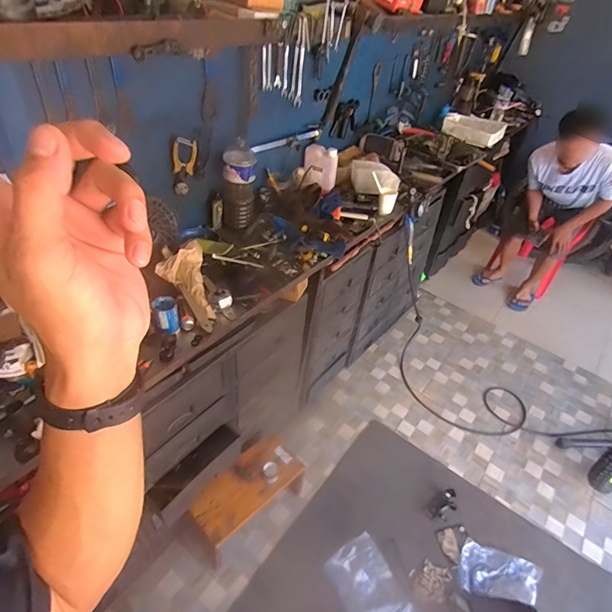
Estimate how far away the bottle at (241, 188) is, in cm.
133.4
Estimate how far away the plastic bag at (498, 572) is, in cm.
144.3
